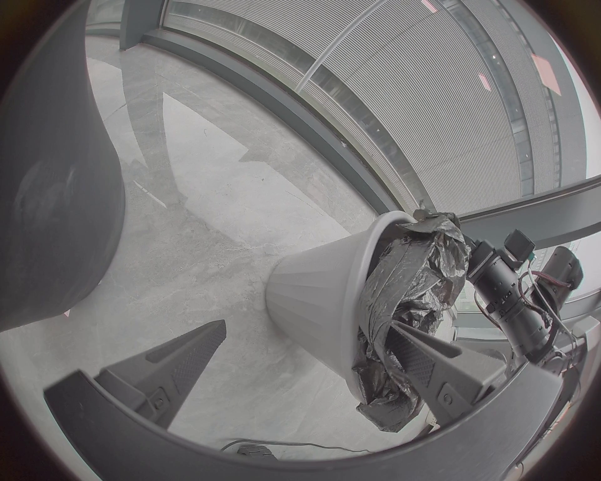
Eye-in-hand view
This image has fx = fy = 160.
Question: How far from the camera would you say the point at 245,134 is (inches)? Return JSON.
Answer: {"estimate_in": 13.4}

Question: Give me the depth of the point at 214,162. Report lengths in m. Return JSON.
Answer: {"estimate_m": 0.293}

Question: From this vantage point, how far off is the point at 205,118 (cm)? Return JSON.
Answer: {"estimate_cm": 28.8}

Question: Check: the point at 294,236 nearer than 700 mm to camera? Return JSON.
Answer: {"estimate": true}

